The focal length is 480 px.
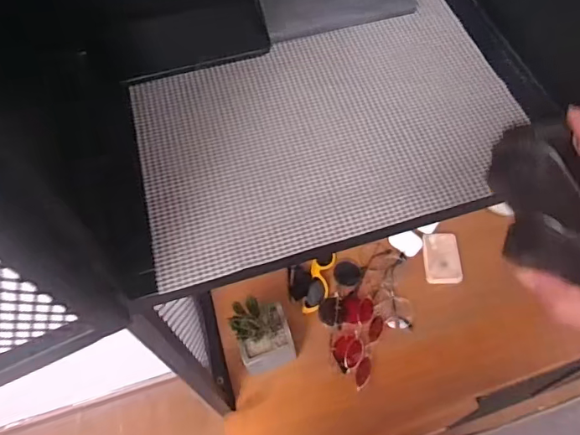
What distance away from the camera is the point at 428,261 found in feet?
2.896

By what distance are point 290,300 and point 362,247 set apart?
0.534ft

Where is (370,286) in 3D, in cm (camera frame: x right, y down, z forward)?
(14.8, 12.2, 85.3)

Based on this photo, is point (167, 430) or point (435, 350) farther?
point (167, 430)

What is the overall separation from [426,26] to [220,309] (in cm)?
55.5

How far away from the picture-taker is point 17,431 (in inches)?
63.74

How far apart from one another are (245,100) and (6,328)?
0.919 ft

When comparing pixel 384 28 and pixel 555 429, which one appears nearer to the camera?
pixel 384 28

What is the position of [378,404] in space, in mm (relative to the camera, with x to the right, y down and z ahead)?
(154, 318, 820)

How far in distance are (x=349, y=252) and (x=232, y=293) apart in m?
0.218

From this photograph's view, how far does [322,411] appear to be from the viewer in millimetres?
809

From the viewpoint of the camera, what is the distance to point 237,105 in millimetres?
468

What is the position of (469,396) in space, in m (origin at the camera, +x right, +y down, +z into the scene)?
(0.314, 0.309, 0.816)

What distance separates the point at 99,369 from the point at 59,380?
0.469 feet

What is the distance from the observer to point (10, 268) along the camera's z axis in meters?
0.250

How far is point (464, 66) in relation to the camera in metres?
0.470

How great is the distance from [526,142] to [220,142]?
10.94 inches

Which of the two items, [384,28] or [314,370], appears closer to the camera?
[384,28]

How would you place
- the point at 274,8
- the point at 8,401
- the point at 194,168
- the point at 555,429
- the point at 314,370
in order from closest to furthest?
the point at 194,168 → the point at 274,8 → the point at 314,370 → the point at 555,429 → the point at 8,401

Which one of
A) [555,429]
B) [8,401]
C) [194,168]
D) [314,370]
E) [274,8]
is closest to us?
[194,168]

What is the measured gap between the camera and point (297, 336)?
2.708 feet

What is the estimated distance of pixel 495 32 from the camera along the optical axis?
1.594ft

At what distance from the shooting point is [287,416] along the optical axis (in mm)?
798
